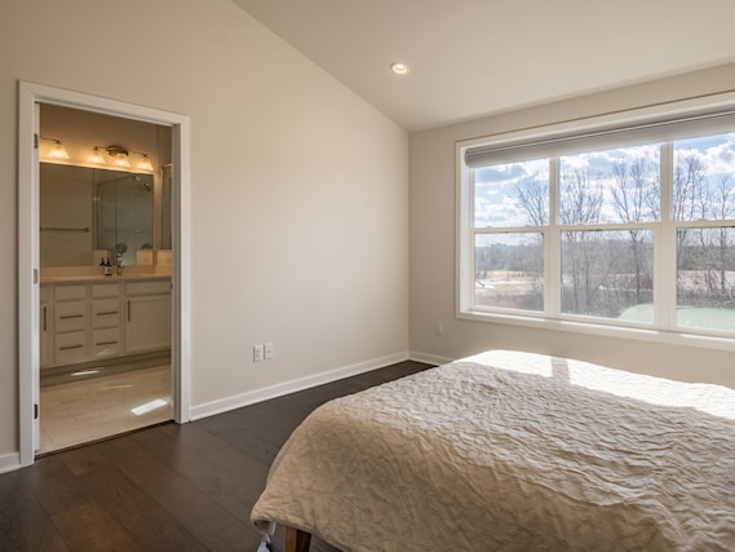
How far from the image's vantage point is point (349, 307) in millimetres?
4278

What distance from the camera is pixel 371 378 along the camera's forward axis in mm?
4173

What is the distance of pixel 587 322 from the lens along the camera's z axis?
3699 millimetres

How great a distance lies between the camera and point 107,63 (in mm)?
2807

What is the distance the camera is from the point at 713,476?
1.19 metres

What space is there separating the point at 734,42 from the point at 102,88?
3.77 metres

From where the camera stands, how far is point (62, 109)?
4.69m

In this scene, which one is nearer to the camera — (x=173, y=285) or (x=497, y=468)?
(x=497, y=468)

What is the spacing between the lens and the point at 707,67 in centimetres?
298

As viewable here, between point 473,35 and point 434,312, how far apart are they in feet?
8.18

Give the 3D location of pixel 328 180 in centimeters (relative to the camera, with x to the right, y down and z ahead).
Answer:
(-33, -83, 405)

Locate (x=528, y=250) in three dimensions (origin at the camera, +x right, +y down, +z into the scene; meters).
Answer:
(1.44, -0.23, 4.07)

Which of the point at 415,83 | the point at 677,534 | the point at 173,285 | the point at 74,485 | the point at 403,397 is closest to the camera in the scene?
the point at 677,534

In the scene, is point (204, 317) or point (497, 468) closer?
point (497, 468)

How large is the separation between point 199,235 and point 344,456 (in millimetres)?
2164

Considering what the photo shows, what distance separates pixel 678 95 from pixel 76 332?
5184 millimetres

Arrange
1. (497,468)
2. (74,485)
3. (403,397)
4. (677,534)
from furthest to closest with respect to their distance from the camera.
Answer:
(74,485) > (403,397) > (497,468) > (677,534)

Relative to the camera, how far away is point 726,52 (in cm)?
279

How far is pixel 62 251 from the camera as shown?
472cm

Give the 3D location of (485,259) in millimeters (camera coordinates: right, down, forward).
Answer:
(1124, -160, 4389)

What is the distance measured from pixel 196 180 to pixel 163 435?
1.66m

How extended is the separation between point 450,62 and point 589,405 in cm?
271

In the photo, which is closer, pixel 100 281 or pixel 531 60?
pixel 531 60
